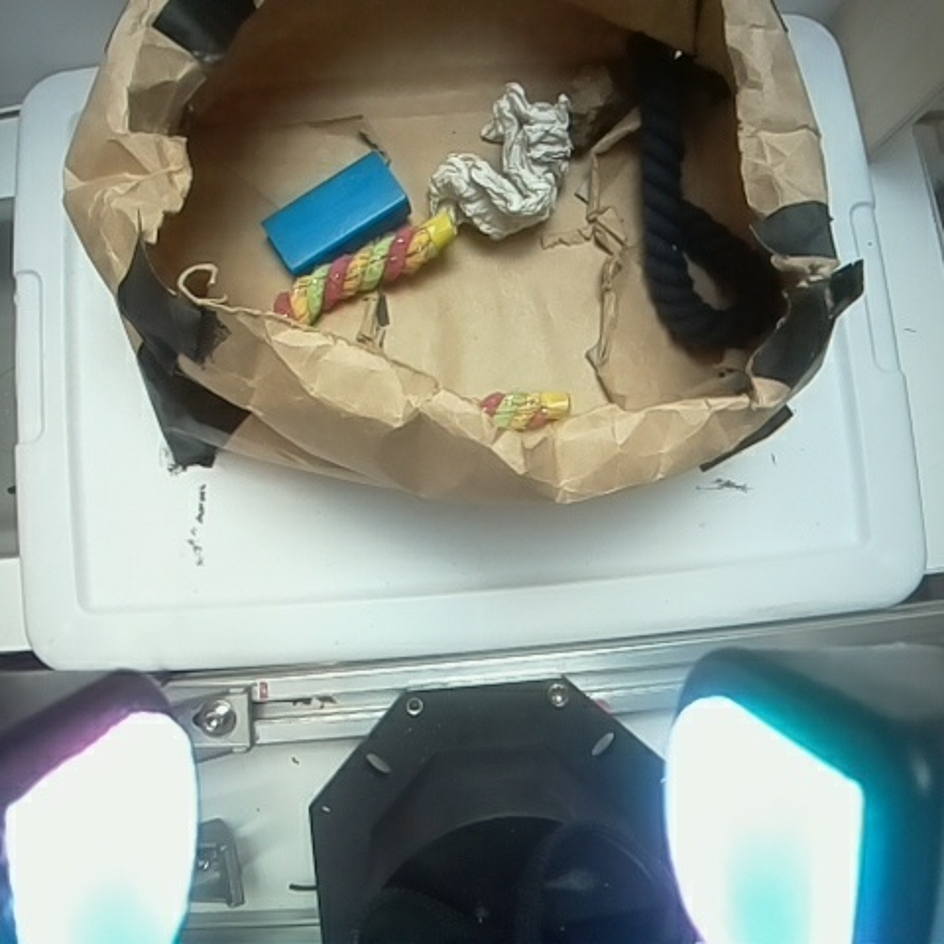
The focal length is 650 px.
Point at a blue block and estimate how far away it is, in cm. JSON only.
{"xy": [354, 205], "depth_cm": 28.1}
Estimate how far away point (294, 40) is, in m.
0.274
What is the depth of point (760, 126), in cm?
19.6
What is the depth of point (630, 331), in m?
0.291
